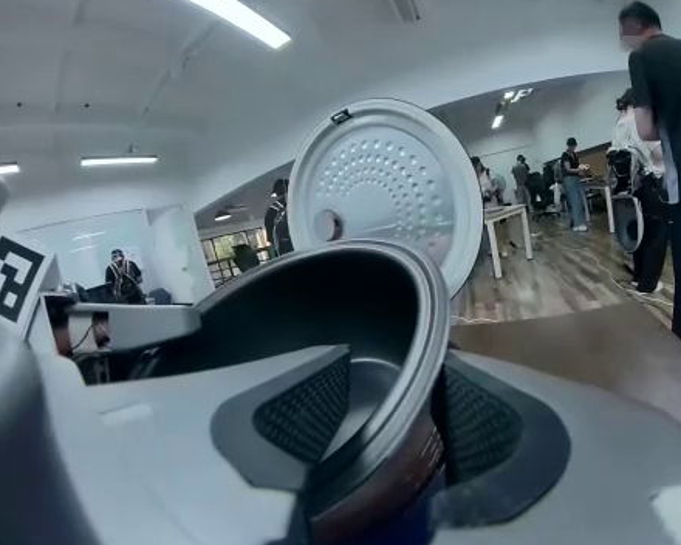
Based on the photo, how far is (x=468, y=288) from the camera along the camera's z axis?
7.553ft

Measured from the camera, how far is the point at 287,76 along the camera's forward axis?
270.7cm

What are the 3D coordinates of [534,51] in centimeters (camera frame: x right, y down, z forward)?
(197.2, -233.8, 124.0)

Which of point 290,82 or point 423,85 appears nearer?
point 423,85

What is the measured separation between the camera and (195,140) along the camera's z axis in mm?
3964

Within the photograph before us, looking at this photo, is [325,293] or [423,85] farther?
[423,85]

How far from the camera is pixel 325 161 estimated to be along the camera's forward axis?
0.289 metres

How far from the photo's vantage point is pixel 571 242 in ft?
7.441

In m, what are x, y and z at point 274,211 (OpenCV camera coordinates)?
(-0.572, -0.506, 1.965)

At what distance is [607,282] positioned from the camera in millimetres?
1246

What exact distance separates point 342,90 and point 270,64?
1203 mm

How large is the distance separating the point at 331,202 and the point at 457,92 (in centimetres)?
274.5

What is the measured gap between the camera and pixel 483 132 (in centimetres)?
342.1

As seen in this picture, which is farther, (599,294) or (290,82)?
(290,82)

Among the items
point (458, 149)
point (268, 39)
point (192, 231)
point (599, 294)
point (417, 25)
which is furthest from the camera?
point (192, 231)

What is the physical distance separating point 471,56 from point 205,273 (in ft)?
19.546

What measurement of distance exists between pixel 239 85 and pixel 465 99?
3.337m

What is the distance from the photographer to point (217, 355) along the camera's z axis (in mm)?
203

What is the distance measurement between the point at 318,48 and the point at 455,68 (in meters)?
1.900

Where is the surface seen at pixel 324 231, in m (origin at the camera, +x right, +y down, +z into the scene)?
(-0.023, -0.055, 0.315)

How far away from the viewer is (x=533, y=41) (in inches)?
46.77

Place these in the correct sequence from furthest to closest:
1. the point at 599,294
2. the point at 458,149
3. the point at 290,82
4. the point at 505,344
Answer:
the point at 290,82, the point at 599,294, the point at 505,344, the point at 458,149

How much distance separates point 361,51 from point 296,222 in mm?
3235
